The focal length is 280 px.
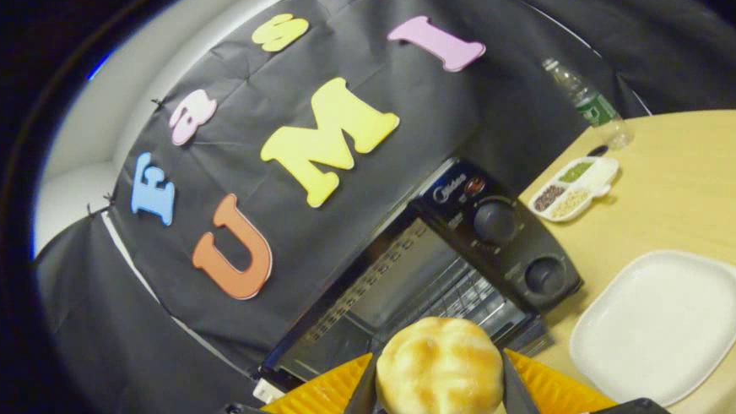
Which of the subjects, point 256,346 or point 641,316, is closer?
point 641,316

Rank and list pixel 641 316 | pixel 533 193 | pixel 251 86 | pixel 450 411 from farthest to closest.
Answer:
pixel 251 86
pixel 533 193
pixel 641 316
pixel 450 411

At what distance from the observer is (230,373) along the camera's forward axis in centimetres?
74.0

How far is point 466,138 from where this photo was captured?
26.24 inches

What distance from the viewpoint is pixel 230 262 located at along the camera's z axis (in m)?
0.840

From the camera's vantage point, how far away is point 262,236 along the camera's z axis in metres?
0.809

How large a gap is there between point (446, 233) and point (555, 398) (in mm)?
163

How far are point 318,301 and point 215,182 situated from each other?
810mm

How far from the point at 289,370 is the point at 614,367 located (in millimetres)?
343

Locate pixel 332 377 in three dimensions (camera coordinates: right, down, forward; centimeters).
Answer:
(-2.3, 8.8, 10.3)

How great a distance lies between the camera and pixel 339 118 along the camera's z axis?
2.461ft

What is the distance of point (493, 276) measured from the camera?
0.689 ft

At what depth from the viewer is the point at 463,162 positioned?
0.671ft

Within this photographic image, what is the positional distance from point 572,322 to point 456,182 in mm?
194

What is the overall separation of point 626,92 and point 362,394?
43.22 inches

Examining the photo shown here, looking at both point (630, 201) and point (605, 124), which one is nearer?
point (630, 201)

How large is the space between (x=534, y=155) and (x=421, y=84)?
0.393 meters

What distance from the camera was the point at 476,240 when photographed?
0.680ft

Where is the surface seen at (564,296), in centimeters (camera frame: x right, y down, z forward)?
(19.8, 9.9, 20.5)

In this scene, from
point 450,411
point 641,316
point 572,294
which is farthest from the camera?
point 572,294

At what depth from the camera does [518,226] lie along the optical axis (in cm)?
20.4

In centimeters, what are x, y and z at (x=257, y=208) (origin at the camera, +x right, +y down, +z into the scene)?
(-35.3, -0.8, 80.7)

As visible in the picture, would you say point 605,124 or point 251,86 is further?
point 251,86
